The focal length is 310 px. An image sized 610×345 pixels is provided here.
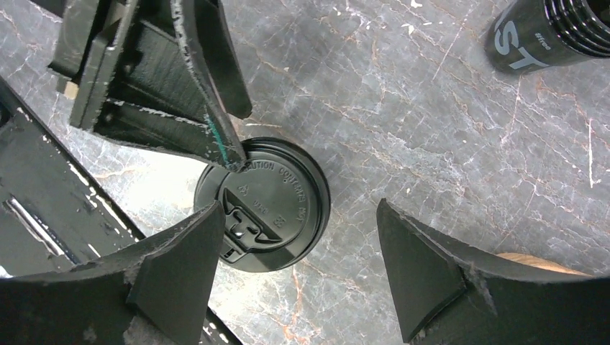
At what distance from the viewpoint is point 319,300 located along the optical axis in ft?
1.014

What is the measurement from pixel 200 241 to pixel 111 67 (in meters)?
0.082

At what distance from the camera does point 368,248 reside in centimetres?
30.9

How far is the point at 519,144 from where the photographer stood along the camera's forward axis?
1.013ft

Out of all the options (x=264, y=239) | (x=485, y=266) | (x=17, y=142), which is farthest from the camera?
(x=17, y=142)

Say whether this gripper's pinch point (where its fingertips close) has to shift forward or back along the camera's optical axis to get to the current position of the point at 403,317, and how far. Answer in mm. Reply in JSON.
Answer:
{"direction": "back", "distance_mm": 38}

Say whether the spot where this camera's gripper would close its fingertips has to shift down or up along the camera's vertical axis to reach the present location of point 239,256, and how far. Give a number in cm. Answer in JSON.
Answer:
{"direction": "down", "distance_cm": 3.7}

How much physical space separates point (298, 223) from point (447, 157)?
187mm

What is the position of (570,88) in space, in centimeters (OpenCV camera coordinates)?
(26.7, -8.5, 30.8)

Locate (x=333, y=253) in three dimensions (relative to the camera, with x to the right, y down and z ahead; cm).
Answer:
(3.0, 7.9, 30.8)

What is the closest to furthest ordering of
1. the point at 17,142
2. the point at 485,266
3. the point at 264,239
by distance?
the point at 485,266 < the point at 264,239 < the point at 17,142

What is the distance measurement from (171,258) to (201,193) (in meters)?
0.119

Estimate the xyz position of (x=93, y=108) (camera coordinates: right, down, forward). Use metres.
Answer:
(-0.094, -0.029, 0.138)

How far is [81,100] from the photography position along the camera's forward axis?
0.135 meters

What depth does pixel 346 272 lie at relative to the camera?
30.9 cm

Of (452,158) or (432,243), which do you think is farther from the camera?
(452,158)

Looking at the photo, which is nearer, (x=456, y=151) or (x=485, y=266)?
(x=485, y=266)

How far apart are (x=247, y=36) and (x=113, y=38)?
0.632 feet

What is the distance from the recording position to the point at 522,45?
0.818 ft

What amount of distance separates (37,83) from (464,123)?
1.377ft

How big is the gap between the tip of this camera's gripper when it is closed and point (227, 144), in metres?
0.058

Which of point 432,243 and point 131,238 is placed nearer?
point 432,243

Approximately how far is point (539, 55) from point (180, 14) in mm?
266

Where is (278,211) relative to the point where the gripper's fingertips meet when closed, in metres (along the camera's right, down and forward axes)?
(-0.014, 0.008, 0.051)

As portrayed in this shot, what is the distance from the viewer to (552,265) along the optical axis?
0.239 m

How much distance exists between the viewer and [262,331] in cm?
30.9

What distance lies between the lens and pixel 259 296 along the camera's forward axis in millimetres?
308
